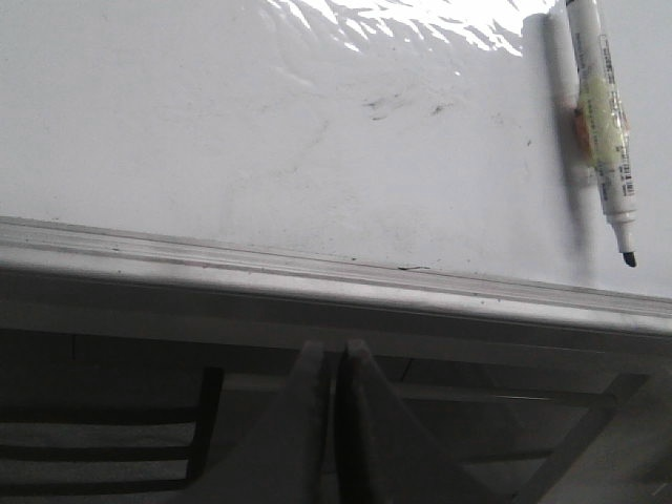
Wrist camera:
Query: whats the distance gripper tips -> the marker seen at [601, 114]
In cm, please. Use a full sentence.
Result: Distance from the claw tips to the marker seen at [601, 114] is estimated at 19.4 cm.
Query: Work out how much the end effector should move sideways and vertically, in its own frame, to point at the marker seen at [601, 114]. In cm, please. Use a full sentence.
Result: Aligning the claw with the marker seen at [601, 114] in the end effector's frame takes 12.4 cm right and 3.8 cm up.
